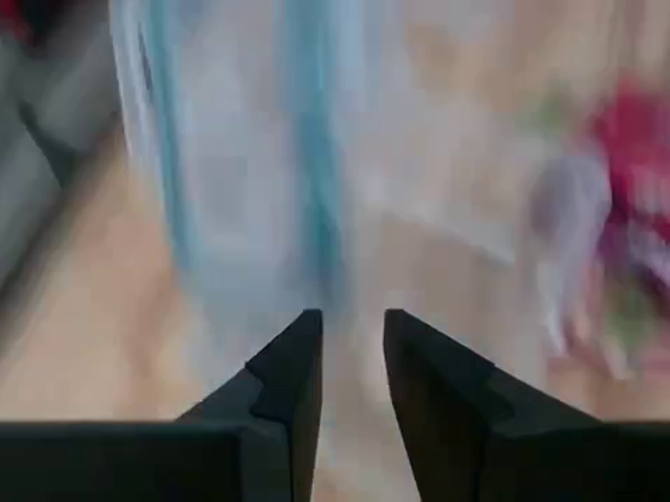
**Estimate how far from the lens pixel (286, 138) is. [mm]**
Approx. 359 mm.

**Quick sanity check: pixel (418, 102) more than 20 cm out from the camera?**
Yep.

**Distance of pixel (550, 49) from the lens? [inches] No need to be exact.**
Approx. 15 in.

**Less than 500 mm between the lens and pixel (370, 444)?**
Yep.

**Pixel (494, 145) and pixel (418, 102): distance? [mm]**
Approx. 70 mm.

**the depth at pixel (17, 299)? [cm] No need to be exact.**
Approx. 33 cm.

